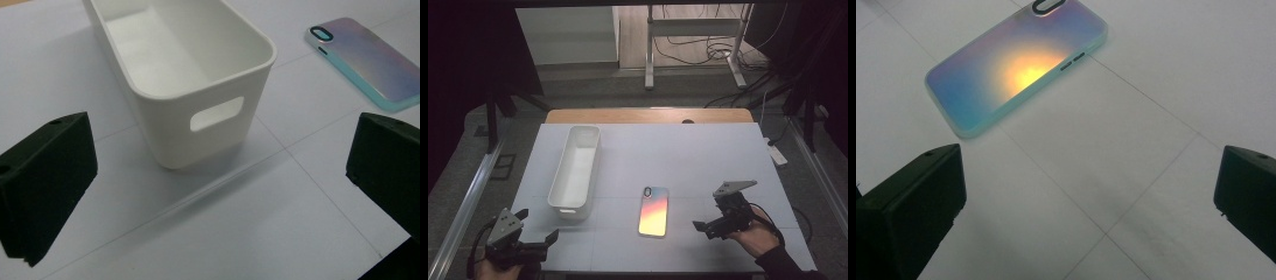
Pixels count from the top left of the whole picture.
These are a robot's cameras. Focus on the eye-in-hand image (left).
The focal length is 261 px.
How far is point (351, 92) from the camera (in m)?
0.279
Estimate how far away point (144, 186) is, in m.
0.215
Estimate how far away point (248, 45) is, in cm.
19.3
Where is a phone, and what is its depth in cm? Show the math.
Pixel: (373, 63)
Opposite edges: (317, 25), (419, 102)
Size in pixels = sqrt((419 - 317)**2 + (102 - 25)**2) = 128 px
Physical size ~ 14.7 cm
Depth = focal length * physical size / size in pixels = 261 * 14.7 / 128 = 30.0 cm
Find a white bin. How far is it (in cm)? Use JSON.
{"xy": [190, 66], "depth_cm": 29.7}
